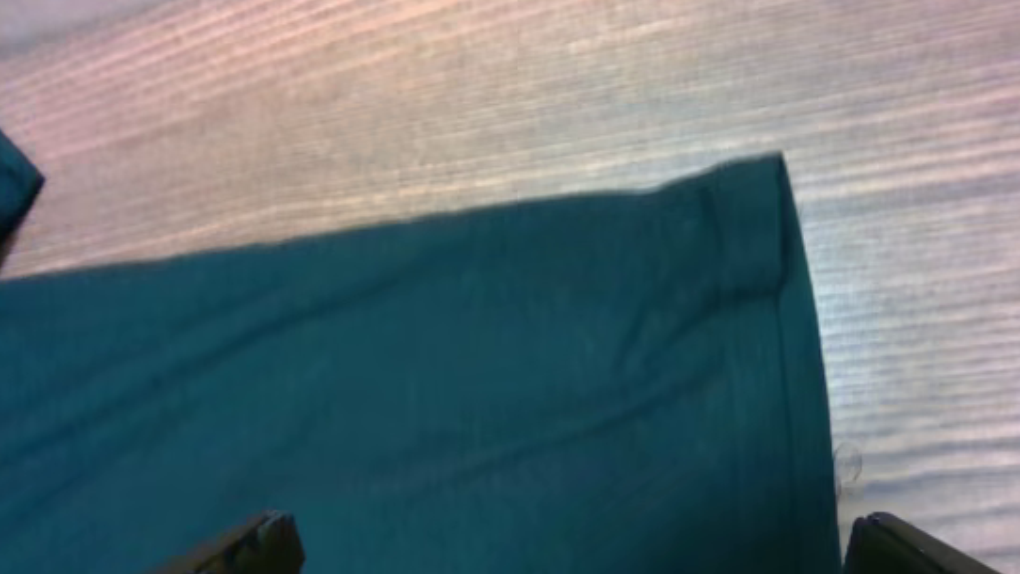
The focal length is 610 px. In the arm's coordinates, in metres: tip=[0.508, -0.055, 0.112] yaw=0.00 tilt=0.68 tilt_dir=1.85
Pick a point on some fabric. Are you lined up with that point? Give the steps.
Fabric: at (509, 386)
Spot straight below the gripper: (646, 497)
Error right in the image ≈ -0.050 m
Error up in the image ≈ 0.038 m
Image right, in the arm's axes = (cos(yaw), sin(yaw)) = (cos(0.00), sin(0.00)) = (1.000, 0.000)
Image up, in the arm's axes = (-sin(yaw), cos(yaw)) = (0.000, 1.000)
Move = error right · image right + error up · image up = -0.050 · (1.000, 0.000) + 0.038 · (0.000, 1.000) = (-0.050, 0.038) m
New position = tip + move = (0.508, -0.055) + (-0.050, 0.038) = (0.458, -0.017) m
Distance to move = √((-0.050)² + 0.038²) = 0.063 m
Lined up (within 0.02 m)? 0.063 ≥ 0.02, so no
